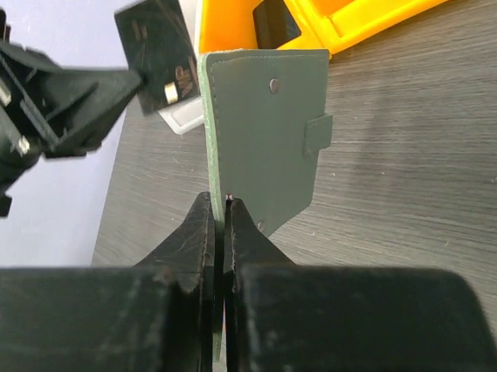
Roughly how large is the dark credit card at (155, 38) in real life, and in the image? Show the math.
Physical span ≈ 8.0 cm
Edge pixels: (143, 0), (175, 102)
Apparent span = sqrt((175 - 143)^2 + (102 - 0)^2) = 107 px
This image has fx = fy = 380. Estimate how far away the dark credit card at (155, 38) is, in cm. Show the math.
Depth = focal length * physical span / apparent span = 380 * 8.0 / 107 = 28.4 cm
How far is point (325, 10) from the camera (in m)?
0.294
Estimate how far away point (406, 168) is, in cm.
26.7
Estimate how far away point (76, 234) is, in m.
0.767
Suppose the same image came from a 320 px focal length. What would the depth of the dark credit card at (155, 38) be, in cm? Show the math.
Depth = focal length * physical span / apparent span = 320 * 8.0 / 107 = 23.9 cm
